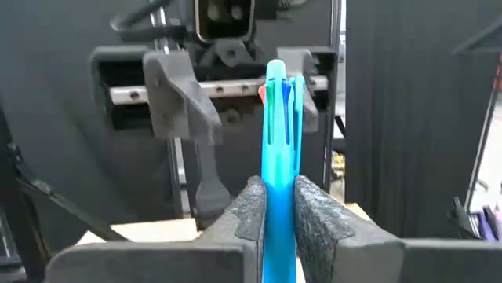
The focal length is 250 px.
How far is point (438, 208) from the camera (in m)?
1.480
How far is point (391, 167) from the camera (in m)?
1.426
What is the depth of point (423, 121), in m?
1.343
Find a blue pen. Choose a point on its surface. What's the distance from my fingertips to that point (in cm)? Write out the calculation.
Where the fingertips would meet: at (276, 185), depth ≈ 10.9 cm
Blue pen: at (275, 149), depth ≈ 10.1 cm
Forward = object depth - fingertip depth = 10.1 - 10.9 = -0.8 cm
Right of the fingertips ≈ -0.1 cm
Down from the fingertips ≈ -1.6 cm
Distance = √(forward² + right² + down²) = √((-0.8)² + (-0.1)² + (-1.6)²) = 1.8 cm
